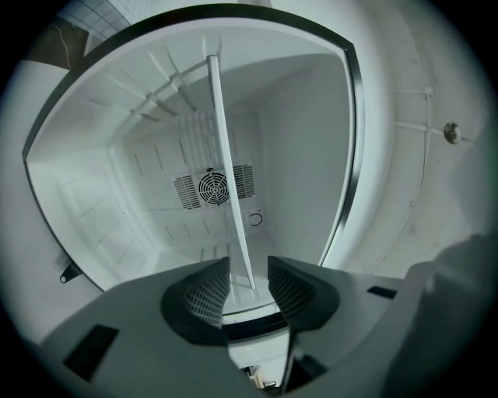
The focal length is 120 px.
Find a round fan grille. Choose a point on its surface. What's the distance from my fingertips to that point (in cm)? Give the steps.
Where the fingertips would meet: at (257, 254), depth ~ 11.0 cm
Round fan grille: at (213, 190), depth ~ 28.6 cm
Ahead = object depth - fingertip depth = 28.6 - 11.0 = 17.6 cm
Right of the fingertips ~ -9.8 cm
Down from the fingertips ~ -7.8 cm
Straight-line distance = sqrt(ahead**2 + right**2 + down**2) = sqrt(17.6**2 + (-9.8)**2 + (-7.8)**2) = 21.6 cm
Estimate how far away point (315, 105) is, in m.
0.100
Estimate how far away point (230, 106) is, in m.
0.200
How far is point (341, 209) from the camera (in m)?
0.122
